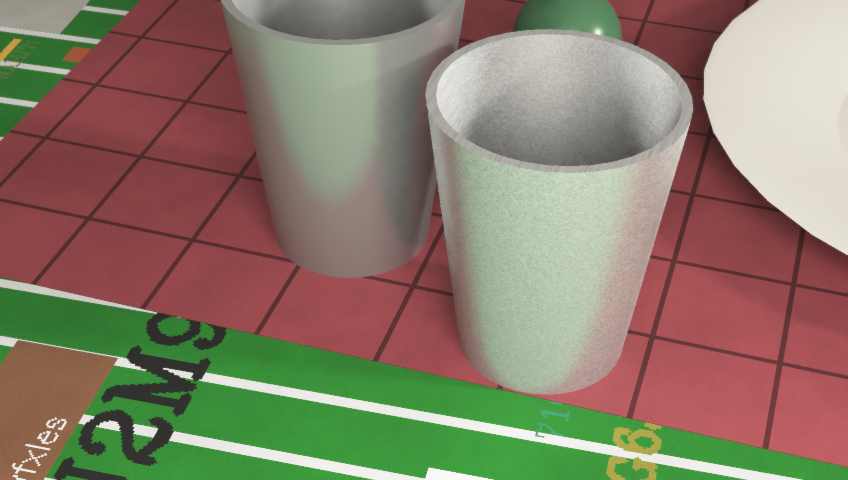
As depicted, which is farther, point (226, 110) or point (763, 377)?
point (226, 110)

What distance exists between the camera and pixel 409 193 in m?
0.446

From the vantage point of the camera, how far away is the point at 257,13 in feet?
1.469

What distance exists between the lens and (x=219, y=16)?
0.601 meters

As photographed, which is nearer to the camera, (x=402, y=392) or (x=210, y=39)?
(x=402, y=392)

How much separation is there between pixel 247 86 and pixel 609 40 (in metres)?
0.110

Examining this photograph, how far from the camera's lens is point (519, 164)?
0.358m

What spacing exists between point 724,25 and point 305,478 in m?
0.305

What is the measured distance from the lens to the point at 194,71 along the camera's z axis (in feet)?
1.854

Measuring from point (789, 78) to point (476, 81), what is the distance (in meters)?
0.184

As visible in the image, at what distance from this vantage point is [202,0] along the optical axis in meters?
0.612

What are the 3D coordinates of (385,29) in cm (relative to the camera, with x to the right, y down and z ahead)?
(-1.3, -7.1, 46.7)

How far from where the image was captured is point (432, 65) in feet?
1.362

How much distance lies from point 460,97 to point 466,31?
7.54 inches

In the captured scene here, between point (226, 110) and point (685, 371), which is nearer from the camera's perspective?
point (685, 371)

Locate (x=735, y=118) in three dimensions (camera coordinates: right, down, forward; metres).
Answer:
(0.114, -0.044, 0.510)

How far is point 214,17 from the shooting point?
0.600 meters
